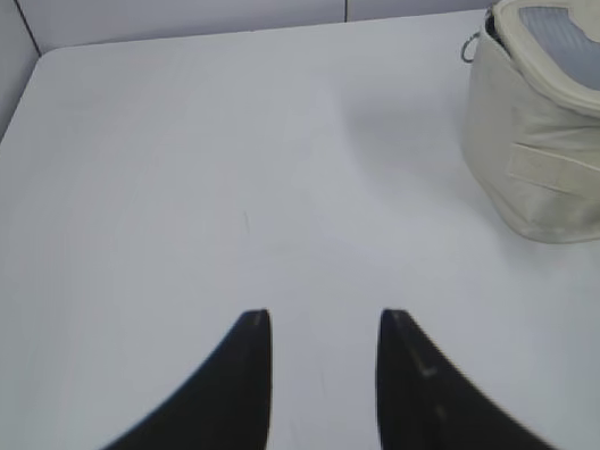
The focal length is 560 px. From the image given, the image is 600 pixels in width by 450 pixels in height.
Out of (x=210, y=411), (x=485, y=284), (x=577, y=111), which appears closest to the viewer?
(x=210, y=411)

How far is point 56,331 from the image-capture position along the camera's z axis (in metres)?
0.433

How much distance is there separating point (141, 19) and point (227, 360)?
0.694 m

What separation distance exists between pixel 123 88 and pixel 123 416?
390 millimetres

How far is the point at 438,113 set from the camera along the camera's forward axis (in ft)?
1.920

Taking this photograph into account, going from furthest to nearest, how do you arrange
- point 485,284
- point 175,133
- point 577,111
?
point 175,133
point 485,284
point 577,111

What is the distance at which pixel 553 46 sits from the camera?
0.397 metres

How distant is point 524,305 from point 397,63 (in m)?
0.343

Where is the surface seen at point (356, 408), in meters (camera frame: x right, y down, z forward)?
(0.038, 0.122, 0.381)

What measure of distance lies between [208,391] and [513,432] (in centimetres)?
4.3

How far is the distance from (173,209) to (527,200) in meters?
0.302

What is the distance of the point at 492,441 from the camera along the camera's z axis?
0.073 m

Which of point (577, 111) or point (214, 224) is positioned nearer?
point (577, 111)

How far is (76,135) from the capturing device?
0.587 metres

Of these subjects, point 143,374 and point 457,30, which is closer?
point 143,374

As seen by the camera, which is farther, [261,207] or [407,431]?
[261,207]

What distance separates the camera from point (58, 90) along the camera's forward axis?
643 millimetres

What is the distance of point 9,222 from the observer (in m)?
0.510

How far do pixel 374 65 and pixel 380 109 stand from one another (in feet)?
0.280

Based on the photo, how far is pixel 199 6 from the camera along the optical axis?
69.9 cm

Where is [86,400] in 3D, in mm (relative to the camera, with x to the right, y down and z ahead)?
(-146, 120, 396)

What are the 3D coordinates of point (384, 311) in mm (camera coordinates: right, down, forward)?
(64, 66, 425)

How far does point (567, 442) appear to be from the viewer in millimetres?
360
